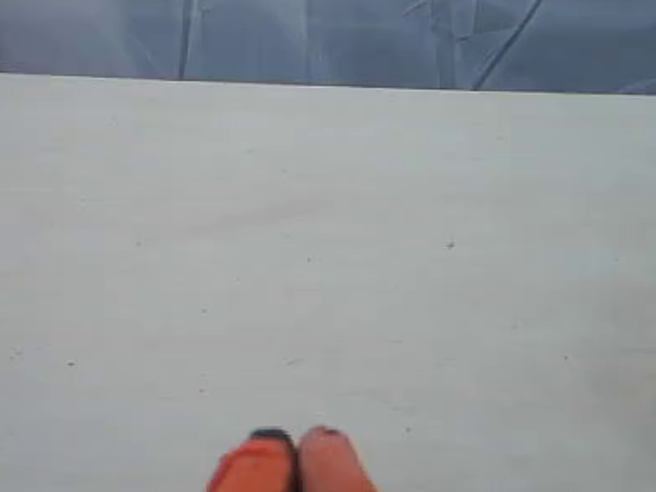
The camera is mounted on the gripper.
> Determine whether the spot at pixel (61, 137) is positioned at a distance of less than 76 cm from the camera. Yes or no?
yes
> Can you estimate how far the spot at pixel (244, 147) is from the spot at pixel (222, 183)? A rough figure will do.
approx. 5 cm
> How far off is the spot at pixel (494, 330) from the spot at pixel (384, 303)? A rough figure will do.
approx. 6 cm
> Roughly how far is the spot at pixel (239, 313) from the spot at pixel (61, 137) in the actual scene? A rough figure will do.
approx. 25 cm
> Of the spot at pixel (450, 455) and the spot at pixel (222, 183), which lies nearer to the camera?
the spot at pixel (450, 455)
